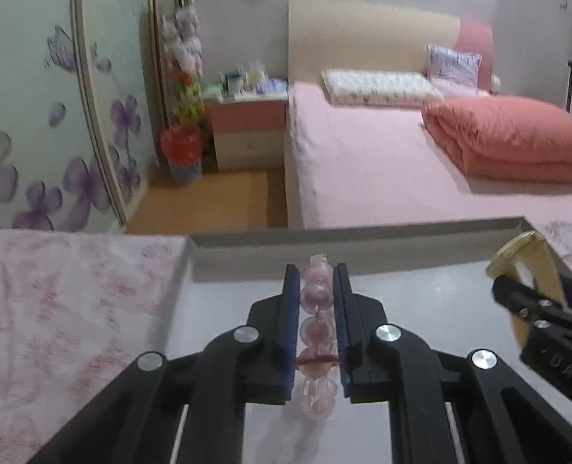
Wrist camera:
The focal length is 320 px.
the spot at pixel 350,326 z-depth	8.1 centimetres
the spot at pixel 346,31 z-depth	163.3 centimetres
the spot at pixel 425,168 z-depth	103.5 centimetres
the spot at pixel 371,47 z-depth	168.7 centimetres
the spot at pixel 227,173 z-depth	191.2 centimetres
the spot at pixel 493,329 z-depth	20.1 centimetres
